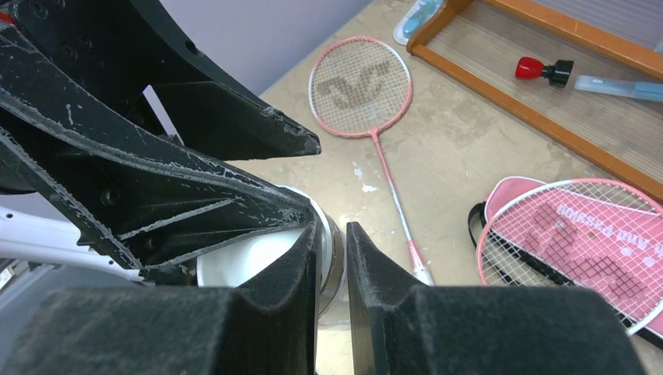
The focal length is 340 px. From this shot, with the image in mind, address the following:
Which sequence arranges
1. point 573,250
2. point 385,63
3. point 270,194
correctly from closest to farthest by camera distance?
point 270,194 < point 573,250 < point 385,63

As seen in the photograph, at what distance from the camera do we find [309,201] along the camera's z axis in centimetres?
15.1

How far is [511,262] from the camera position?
462 mm

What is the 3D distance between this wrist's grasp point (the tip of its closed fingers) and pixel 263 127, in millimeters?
69

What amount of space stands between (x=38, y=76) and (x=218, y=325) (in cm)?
11.1

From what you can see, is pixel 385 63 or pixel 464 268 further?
pixel 385 63

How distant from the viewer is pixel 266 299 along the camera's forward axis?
6.8 centimetres

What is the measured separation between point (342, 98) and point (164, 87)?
52.1 cm

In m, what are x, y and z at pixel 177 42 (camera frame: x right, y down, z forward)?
(-0.073, -0.069, 0.154)

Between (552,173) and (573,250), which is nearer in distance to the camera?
(573,250)

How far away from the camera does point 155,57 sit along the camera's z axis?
154 mm

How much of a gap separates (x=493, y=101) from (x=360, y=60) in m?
0.272

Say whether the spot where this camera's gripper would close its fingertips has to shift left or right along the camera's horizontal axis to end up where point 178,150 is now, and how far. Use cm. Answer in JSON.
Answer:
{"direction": "left", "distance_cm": 5.7}

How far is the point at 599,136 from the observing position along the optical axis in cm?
50.7

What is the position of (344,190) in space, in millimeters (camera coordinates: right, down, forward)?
(11, -5, 590)

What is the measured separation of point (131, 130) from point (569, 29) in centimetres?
50.1

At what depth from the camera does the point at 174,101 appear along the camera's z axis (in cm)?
17.0

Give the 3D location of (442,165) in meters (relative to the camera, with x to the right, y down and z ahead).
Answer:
(0.172, -0.046, 0.559)

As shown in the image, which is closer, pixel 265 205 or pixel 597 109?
pixel 265 205

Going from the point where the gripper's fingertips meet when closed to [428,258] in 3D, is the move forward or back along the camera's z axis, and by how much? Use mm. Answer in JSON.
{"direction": "forward", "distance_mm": 361}

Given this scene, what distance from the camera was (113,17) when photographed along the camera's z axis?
14.2 centimetres

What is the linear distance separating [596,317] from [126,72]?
0.597 ft

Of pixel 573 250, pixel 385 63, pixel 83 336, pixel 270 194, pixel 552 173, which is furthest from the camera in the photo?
pixel 385 63

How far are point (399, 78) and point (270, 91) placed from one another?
272 millimetres

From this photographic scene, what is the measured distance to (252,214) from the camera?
0.480ft

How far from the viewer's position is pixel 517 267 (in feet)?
1.501

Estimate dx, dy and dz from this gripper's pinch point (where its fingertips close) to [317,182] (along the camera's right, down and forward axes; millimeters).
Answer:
(-36, -34, 461)
